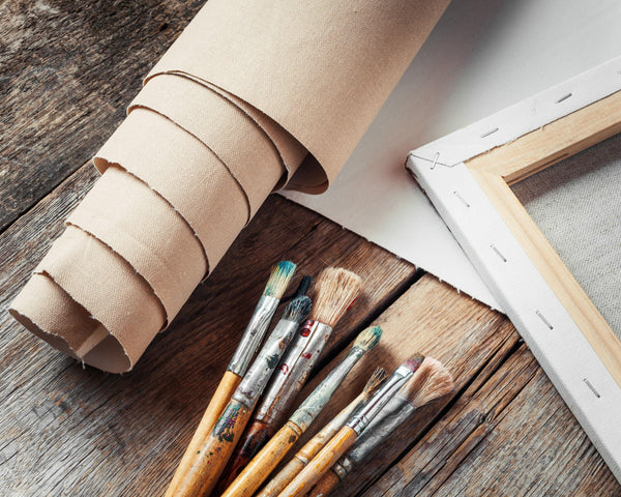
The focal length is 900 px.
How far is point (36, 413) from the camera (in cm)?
45.0
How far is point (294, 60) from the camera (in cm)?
44.2
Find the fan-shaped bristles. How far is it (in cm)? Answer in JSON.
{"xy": [334, 294], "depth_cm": 46.3}
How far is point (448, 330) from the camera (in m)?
0.480
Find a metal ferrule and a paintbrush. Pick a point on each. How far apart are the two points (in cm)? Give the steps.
Metal ferrule: pixel (293, 372), depth ~ 44.8 cm
Paintbrush: pixel (296, 364), depth ~ 44.9 cm
Offset in the image plane ~ 0.4 cm
Depth offset = 44.9 - 44.8 = 0.1 cm
Total distance = sqrt(offset in the image plane**2 + depth offset**2) = sqrt(0.4**2 + 0.1**2) = 0.4 cm
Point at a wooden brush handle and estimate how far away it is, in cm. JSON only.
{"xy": [245, 451], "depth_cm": 43.5}
